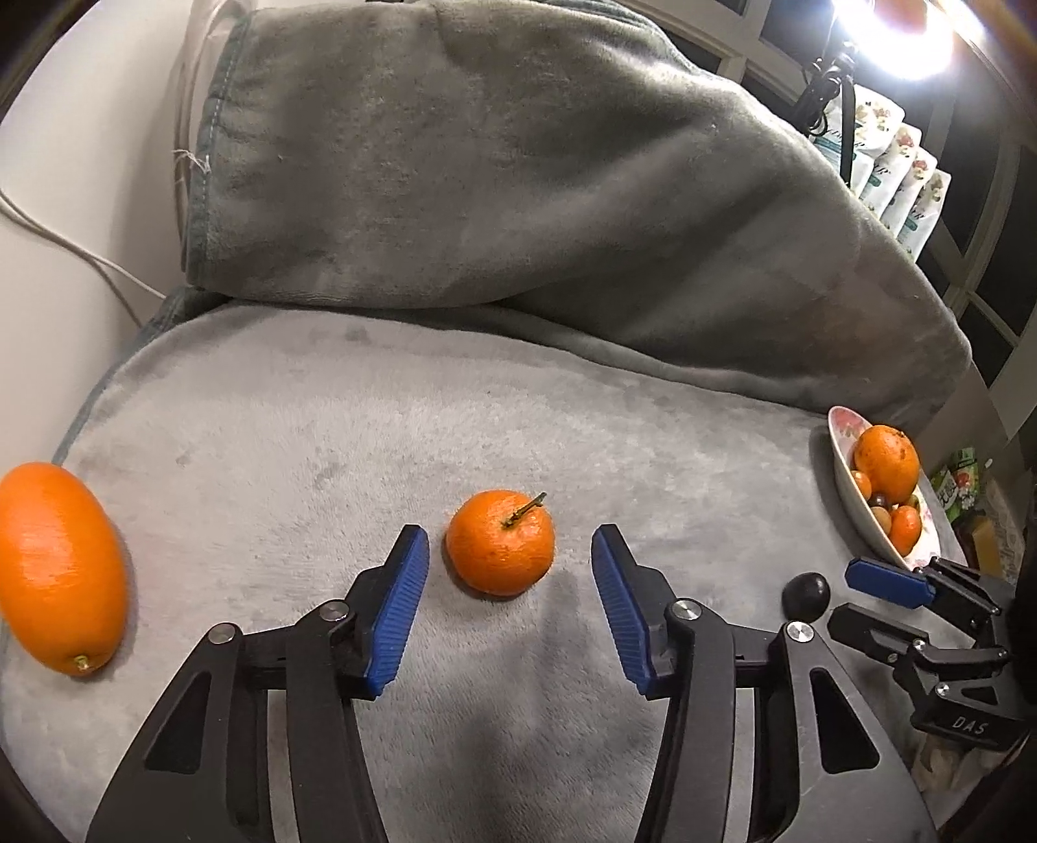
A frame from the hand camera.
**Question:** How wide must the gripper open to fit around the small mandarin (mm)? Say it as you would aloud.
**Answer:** Thirty-seven millimetres

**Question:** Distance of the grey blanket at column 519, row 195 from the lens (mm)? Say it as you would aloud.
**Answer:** One hundred seventy-six millimetres

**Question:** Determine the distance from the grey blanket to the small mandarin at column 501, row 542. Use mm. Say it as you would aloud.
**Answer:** One hundred sixty-three millimetres

